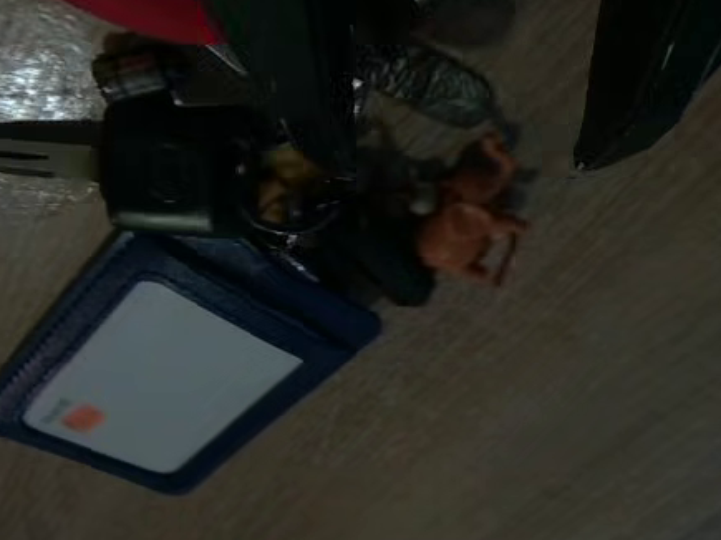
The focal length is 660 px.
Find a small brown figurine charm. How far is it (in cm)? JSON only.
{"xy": [459, 234], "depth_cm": 16.0}
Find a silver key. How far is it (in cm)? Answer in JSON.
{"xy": [17, 148], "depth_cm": 13.4}
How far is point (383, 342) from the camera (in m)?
0.198
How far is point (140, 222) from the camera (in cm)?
13.8
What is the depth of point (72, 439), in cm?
19.2
